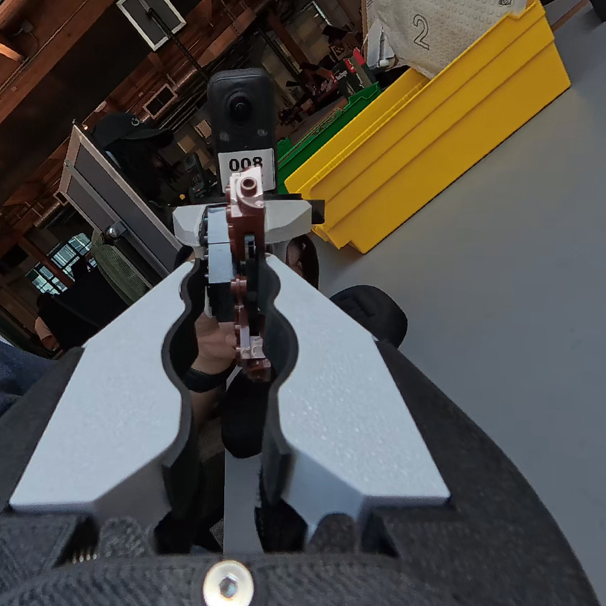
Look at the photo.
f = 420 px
[request] I'd like the distance from the camera to the spot at pixel (72, 79).
[reply] 4.292 m
[request] How far is the spot at pixel (246, 449) from where the picture was taken?
[reply] 0.331 m
[request] Is the spot at pixel (195, 296) farther from the camera than the spot at pixel (119, 115), or is it the other way around?
[reply] the spot at pixel (119, 115)
[request] Depth estimate for the spot at pixel (67, 130), please.
[reply] 4.415 m
[request] Please report the distance between the lens and the spot at pixel (71, 363).
[reply] 0.082 m
